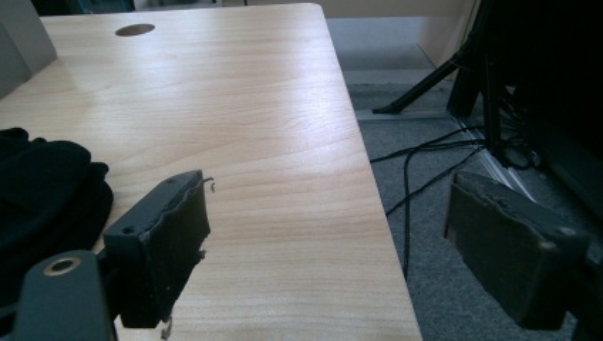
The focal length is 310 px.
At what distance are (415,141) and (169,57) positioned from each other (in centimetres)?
108.0

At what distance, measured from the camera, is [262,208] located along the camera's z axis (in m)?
0.168

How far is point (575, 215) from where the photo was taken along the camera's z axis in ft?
3.082

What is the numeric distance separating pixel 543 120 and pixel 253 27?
1.142 m

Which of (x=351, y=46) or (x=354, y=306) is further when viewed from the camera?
(x=351, y=46)

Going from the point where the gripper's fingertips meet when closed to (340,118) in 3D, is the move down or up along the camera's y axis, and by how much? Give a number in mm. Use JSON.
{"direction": "up", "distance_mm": 45}

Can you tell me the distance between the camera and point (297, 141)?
0.694ft

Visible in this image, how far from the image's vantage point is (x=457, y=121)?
1326mm

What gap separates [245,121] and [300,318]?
150 millimetres

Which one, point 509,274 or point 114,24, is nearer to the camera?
point 509,274

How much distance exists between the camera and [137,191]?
18.1cm

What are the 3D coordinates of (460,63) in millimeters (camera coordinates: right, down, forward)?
(621, -418, 1199)

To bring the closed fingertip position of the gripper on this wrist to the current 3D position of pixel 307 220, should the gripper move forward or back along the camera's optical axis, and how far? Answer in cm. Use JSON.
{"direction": "forward", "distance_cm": 4.9}

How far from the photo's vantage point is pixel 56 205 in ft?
0.436

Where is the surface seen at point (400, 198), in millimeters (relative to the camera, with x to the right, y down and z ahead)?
(328, 93, 1021)

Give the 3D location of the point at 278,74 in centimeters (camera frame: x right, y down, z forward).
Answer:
(-2.1, -8.9, 28.9)

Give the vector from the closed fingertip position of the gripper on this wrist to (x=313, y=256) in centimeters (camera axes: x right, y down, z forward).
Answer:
(-0.3, 3.4, 3.3)

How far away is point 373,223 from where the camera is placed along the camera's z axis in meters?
0.158

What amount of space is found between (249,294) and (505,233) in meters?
0.101

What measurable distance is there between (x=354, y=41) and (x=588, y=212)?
4.935 feet

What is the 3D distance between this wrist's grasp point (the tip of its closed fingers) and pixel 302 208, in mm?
57

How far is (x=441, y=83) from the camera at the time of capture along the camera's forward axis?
1.544 metres

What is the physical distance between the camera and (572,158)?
3.235ft

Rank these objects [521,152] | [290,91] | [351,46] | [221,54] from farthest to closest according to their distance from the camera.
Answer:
1. [351,46]
2. [521,152]
3. [221,54]
4. [290,91]

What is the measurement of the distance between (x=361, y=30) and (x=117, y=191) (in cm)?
205.6

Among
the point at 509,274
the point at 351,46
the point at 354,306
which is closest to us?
the point at 509,274

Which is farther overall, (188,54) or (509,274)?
(188,54)
